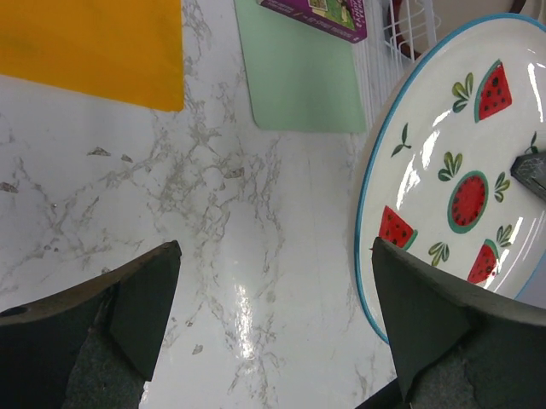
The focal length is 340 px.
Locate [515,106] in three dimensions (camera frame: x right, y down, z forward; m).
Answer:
(0.149, -0.063, 0.207)

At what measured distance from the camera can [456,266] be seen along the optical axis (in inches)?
8.63

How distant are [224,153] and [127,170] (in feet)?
0.319

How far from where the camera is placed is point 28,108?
0.741 ft

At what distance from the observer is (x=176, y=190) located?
29.3cm

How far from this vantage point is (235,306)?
0.322 metres

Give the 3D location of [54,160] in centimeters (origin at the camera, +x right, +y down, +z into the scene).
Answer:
(-15.7, -3.2, 23.3)

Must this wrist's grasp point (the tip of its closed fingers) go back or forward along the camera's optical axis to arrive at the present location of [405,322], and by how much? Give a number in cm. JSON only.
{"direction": "back", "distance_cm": 4.1}

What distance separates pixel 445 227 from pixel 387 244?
9.7cm

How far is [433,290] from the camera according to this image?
8.8cm

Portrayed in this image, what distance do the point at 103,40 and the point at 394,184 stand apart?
0.818 ft

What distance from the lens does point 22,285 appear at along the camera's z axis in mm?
214

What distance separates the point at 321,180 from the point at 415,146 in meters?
0.254

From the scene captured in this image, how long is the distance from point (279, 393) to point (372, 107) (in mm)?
426

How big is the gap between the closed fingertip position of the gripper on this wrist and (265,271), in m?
0.209

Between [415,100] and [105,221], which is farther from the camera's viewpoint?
[105,221]

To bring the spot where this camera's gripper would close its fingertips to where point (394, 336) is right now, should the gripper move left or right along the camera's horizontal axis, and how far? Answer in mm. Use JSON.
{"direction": "right", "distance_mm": 43}

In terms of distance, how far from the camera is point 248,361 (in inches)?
12.83

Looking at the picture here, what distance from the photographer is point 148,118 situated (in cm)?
28.2

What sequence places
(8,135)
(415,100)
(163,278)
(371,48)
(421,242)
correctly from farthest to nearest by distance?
(371,48) > (8,135) > (421,242) > (415,100) > (163,278)

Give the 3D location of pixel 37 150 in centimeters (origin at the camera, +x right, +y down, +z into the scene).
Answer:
(-16.5, -3.8, 22.7)

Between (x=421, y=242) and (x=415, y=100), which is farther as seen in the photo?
(x=421, y=242)

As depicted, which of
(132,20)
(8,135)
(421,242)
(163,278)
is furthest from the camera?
(132,20)

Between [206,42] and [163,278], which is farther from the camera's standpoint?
[206,42]

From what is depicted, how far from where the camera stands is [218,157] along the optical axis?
1.073 feet

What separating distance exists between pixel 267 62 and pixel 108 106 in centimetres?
19.3

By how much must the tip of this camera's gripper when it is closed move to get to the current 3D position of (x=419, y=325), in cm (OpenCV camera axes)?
(4.3, 1.7, -5.2)
